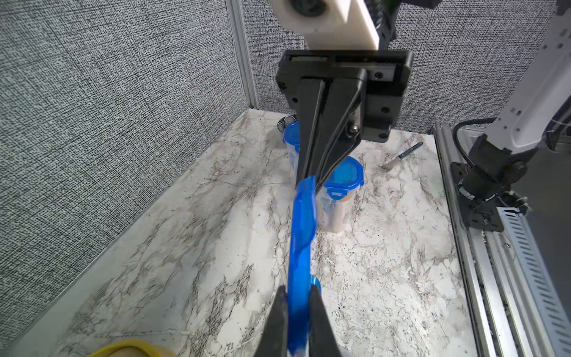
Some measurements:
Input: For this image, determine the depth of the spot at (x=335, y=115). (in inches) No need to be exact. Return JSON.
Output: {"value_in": 5}
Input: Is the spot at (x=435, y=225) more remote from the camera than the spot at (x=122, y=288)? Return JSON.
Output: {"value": true}
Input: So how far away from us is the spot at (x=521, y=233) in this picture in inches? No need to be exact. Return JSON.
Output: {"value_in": 16}
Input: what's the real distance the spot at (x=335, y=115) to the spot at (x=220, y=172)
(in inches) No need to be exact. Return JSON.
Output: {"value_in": 19}
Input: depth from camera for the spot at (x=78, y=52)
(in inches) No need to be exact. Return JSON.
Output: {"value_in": 15}
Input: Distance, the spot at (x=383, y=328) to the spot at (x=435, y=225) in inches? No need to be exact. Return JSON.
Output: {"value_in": 10}
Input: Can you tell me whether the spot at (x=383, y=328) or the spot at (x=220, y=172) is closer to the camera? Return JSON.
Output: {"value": "spot at (x=383, y=328)"}
